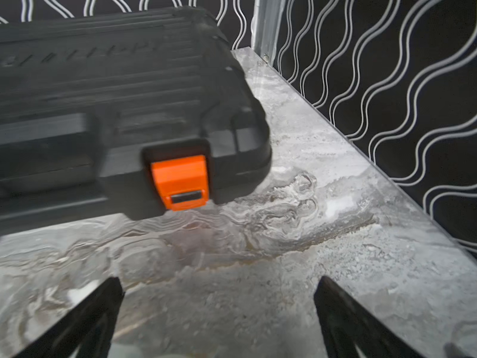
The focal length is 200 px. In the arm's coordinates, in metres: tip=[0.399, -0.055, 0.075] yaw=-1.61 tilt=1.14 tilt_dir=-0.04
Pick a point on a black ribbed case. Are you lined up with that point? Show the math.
Black ribbed case: pixel (82, 108)
Where the gripper would land if lowered vertically: (222, 311)
Error right in the picture: about -0.104 m
Error up in the picture: about 0.110 m
Picture right, in the arm's axes = (cos(yaw), sin(yaw)) = (cos(-1.61), sin(-1.61)) = (-0.039, -0.999)
Picture up, in the arm's axes = (-sin(yaw), cos(yaw)) = (0.999, -0.039)
Move = error right * picture right + error up * picture up = -0.104 * (-0.039, -0.999) + 0.110 * (0.999, -0.039) = (0.114, 0.100) m
Goal = tip + move = (0.399, -0.055) + (0.114, 0.100) = (0.513, 0.045) m
Length of the move = sqrt(0.114^2 + 0.100^2) = 0.152 m
Lined up (within 0.02 m)? 0.152 >= 0.02, so no
